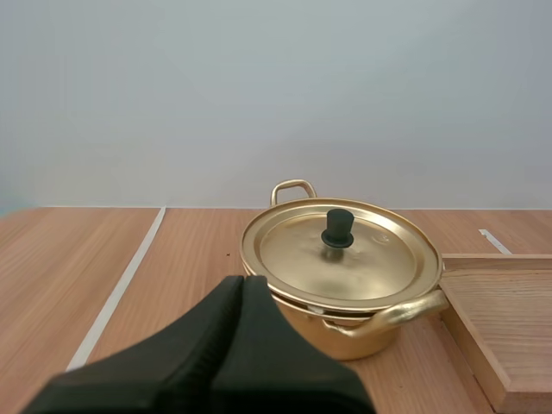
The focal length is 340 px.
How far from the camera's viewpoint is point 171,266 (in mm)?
379

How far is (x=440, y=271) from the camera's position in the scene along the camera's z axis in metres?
0.258

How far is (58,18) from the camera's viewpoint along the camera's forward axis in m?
0.379

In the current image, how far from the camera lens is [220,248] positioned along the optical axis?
41.4 centimetres

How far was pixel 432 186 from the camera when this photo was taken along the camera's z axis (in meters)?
0.497

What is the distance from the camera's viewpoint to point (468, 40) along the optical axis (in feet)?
1.317

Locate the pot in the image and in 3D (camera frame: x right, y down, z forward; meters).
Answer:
[371, 332], at (0.059, 0.084, 0.217)

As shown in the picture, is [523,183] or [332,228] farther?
[523,183]

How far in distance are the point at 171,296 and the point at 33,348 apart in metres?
0.117

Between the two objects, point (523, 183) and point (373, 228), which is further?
point (523, 183)

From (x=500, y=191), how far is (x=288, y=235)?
383mm

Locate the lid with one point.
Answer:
(346, 258)

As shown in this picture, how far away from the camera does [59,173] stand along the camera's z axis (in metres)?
0.474

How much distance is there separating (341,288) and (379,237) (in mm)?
88

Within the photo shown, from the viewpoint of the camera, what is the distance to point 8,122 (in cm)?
43.7

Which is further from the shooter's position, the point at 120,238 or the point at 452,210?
the point at 452,210

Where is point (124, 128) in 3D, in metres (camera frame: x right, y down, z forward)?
(-0.206, -0.098, 0.444)

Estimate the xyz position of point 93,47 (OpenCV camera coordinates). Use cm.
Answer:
(-22.1, -18.4, 39.4)

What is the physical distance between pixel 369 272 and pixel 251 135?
264 millimetres
